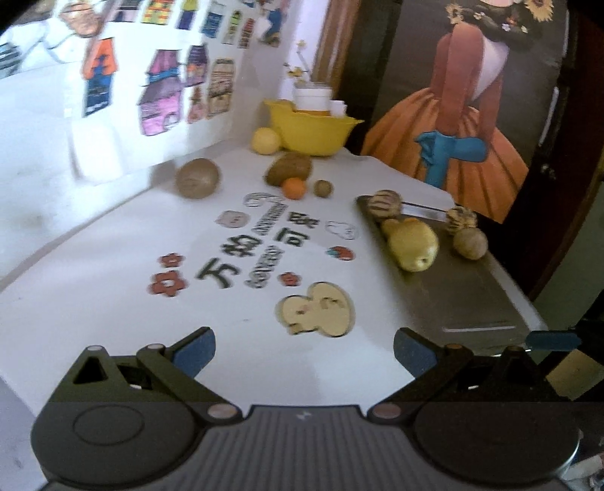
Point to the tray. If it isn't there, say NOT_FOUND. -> 460,302
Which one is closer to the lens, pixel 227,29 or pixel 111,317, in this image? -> pixel 111,317
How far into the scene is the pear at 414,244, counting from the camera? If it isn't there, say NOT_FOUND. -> about 27.6 cm
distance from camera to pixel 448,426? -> about 4.6 cm
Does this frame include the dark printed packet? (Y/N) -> N
